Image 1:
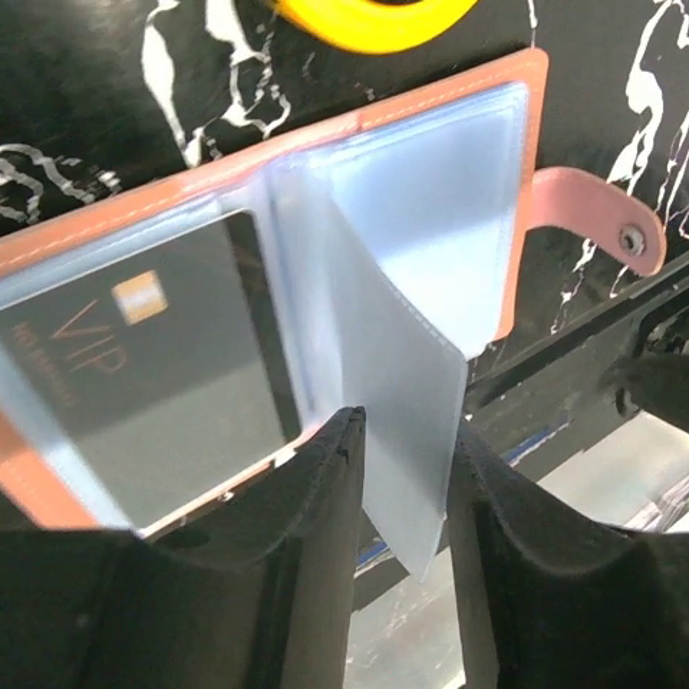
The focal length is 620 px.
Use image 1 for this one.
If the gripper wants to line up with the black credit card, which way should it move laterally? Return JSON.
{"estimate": "left"}
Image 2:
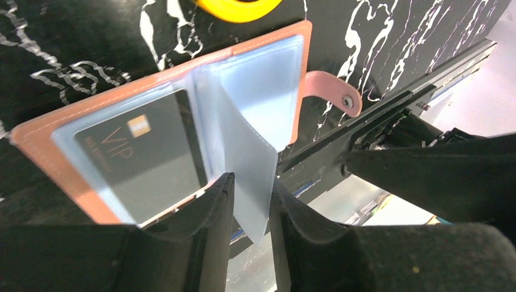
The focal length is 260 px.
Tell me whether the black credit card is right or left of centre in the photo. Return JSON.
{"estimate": "left"}
